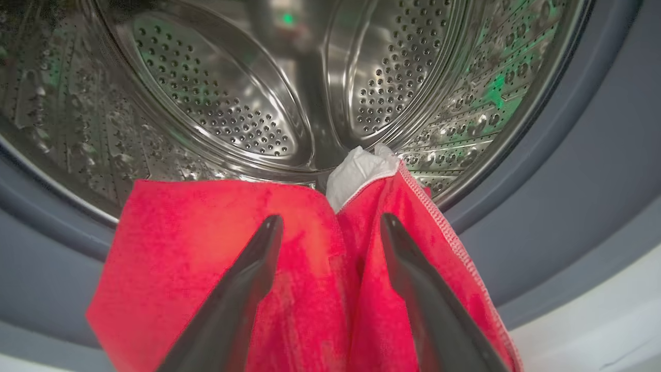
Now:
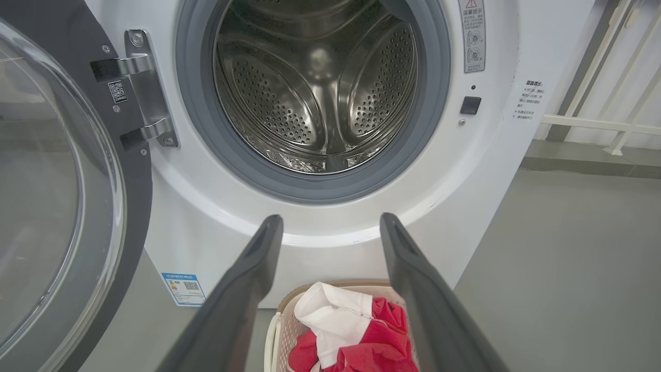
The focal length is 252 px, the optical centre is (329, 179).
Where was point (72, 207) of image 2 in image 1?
out of view
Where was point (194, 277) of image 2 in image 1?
out of view
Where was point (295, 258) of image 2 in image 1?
out of view
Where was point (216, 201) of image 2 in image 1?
out of view
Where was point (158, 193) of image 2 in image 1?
out of view
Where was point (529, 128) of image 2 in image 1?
out of view
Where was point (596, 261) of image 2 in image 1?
out of view
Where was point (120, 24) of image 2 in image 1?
out of view
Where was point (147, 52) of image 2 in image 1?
out of view
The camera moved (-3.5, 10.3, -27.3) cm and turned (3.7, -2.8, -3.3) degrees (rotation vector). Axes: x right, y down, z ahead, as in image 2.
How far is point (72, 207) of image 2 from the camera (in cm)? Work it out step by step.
Match in image 1: out of view, so can't triangulate
Estimated depth ≈ 21.6 cm
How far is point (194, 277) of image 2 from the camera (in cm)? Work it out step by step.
Match in image 1: out of view, so can't triangulate
Estimated depth ≈ 47.4 cm
